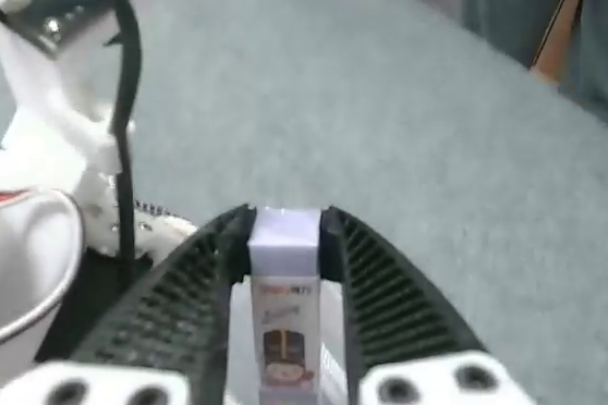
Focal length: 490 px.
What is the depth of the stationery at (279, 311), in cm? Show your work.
True size ≈ 1.8 cm
Endpoints: (252, 311), (319, 311)
Apparent size = 319 − 252 = 67 px
Depth = focal length × true size ÷ apparent size = 490 × 1.8 ÷ 67 = 13.2 cm
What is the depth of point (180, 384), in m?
0.073
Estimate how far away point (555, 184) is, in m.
0.456
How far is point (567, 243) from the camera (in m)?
0.417
